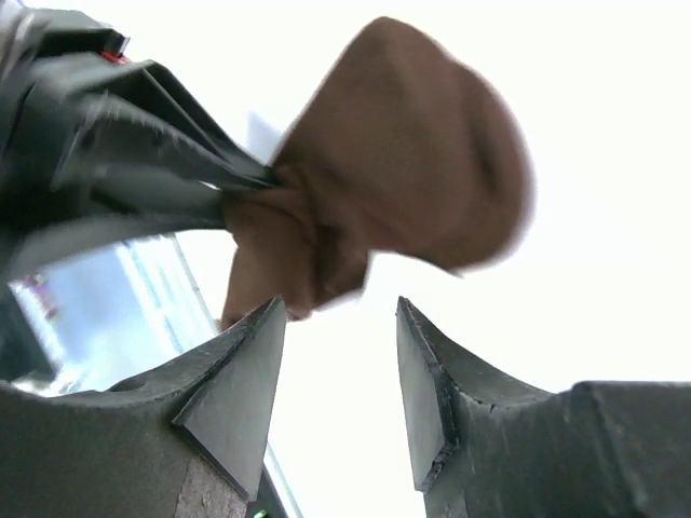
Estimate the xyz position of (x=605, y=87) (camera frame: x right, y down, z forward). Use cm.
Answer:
(7.5, -5.1, 12.6)

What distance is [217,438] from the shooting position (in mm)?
80

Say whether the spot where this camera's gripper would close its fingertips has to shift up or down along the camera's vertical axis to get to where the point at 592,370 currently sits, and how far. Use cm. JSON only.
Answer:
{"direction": "down", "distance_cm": 2.4}

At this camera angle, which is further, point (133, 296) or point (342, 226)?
point (133, 296)

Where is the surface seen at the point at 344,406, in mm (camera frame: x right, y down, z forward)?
(-6, 92, 261)

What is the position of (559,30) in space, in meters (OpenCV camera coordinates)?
(0.063, -0.069, 0.128)

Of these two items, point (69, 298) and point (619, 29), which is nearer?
point (619, 29)

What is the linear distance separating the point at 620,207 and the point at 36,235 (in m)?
0.18

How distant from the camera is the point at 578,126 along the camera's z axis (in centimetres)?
13.4

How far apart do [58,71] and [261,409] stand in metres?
0.11

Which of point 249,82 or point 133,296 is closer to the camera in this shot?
point 249,82

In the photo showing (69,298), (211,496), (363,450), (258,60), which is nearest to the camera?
(211,496)

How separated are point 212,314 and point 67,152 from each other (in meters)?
0.23

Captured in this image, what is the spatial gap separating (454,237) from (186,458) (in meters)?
0.12

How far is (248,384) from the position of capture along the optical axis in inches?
4.00

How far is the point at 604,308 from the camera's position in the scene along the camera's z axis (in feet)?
0.49

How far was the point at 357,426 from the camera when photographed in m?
0.26

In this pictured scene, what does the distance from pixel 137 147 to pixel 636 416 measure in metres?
0.14

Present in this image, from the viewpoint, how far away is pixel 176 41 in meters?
0.24

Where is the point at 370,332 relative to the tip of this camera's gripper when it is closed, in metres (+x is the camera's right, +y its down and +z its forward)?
(0.014, 0.022, 0.075)

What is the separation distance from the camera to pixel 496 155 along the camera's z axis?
150 mm

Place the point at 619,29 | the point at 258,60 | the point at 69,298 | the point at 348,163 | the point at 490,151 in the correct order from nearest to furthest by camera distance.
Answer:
the point at 619,29
the point at 490,151
the point at 348,163
the point at 258,60
the point at 69,298

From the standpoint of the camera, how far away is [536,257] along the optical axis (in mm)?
157

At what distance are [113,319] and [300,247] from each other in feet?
1.21

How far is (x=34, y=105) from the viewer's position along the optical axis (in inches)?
4.05

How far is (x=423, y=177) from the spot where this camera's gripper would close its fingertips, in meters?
0.06

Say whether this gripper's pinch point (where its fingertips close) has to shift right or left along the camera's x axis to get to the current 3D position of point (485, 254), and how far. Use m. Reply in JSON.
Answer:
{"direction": "right", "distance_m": 0.056}
